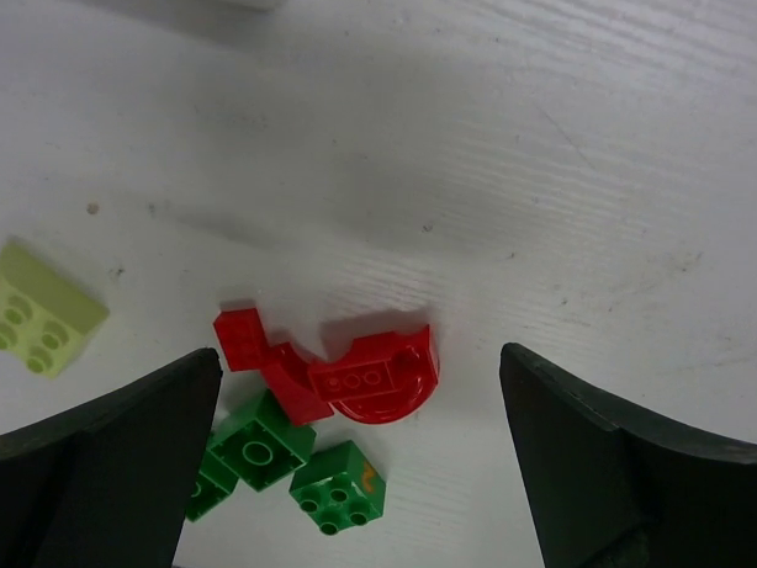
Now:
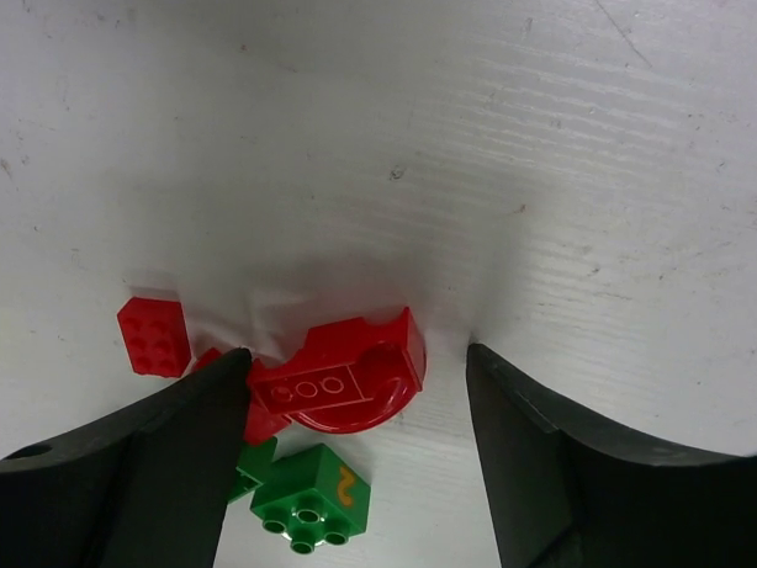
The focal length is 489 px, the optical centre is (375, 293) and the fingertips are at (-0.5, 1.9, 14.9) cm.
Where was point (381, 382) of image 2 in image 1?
[408, 378]
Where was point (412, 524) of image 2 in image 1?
[417, 521]
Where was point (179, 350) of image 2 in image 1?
[260, 350]
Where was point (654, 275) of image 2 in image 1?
[604, 308]
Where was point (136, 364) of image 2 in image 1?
[230, 360]
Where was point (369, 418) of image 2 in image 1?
[396, 410]
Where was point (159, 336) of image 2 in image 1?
[245, 340]
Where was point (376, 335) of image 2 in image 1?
[405, 342]
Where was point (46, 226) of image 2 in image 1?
[168, 252]
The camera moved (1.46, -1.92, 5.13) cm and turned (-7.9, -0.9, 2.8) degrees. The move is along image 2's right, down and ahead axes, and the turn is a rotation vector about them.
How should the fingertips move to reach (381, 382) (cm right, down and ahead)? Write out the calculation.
Match in image 1: (408, 378)
Lens distortion: small
Corrected for the turn = (408, 378) rotated by (7.9, 0.9, -2.8) degrees = (418, 308)
Disparity in y = 308 − 382 = -74 px
Pixels from centre = 308 − 293 = 15 px
Depth = (focal length × move down − pixels from centre × move ahead) ÷ disparity = (489 × (-1.92) − 15 × 5.13) ÷ (-74) = (-938.88 − 76.95) ÷ (-74) = -1015.83 ÷ (-74) = 13.7 cm
Right of the camera = (x − centre x) × depth ÷ focal length = (381 − 375) × 13.7 ÷ 489 = 0.2 cm
Down from the camera = (y − centre y) × depth ÷ focal length = (382 − 293) × 13.7 ÷ 489 = 2.5 cm
From the fingertips = (right, down, depth) − fingertips = (0.2, 2.5, 13.7) − (-0.5, 1.9, 14.9) = (0.7, 0.6, -1.2) cm
If I closed now, would that point be between the fingertips? yes
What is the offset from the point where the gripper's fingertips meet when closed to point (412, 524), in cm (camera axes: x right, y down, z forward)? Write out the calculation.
Match in image 1: (417, 521)
Lens distortion: small
Corrected for the turn = (417, 521) rotated by (7.9, 0.9, -2.8) degrees = (431, 441)
Disparity in y = 441 − 524 = -83 px
Pixels from centre = 441 − 293 = 148 px
Depth = (focal length × move down − pixels from centre × move ahead) ÷ disparity = (489 × (-1.92) − 148 × 5.13) ÷ (-83) = (-938.88 − 759.24) ÷ (-83) = -1698.12 ÷ (-83) = 20.5 cm
Right of the camera = (x − centre x) × depth ÷ focal length = (412 − 375) × 20.5 ÷ 489 = 1.6 cm
Down from the camera = (y − centre y) × depth ÷ focal length = (524 − 293) × 20.5 ÷ 489 = 9.7 cm
From the fingertips = (right, down, depth) − fingertips = (1.6, 9.7, 20.5) − (-0.5, 1.9, 14.9) = (2.1, 7.8, 5.6) cm
If I closed now, would that point be between the fingertips? no
